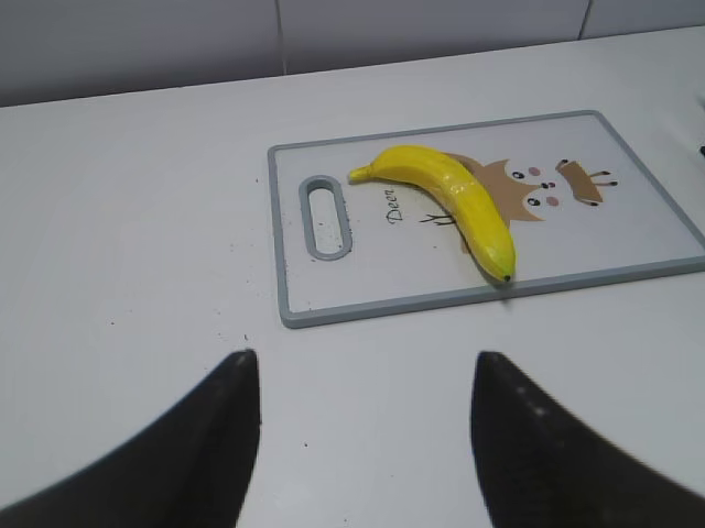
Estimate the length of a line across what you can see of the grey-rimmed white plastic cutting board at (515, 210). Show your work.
Real size ~ 36.3 cm
Opposite edges: (276, 238), (666, 193)
Size in pixels = sqrt((666 - 276)**2 + (238 - 193)**2) = 393 px
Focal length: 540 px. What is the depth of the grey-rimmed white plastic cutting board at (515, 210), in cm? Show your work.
Distance from the camera = focal length * real size / size in pixels = 540 * 36.3 / 393 = 49.9 cm
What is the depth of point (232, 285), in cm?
45.0
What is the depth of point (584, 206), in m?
0.497
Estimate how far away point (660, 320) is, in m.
0.421
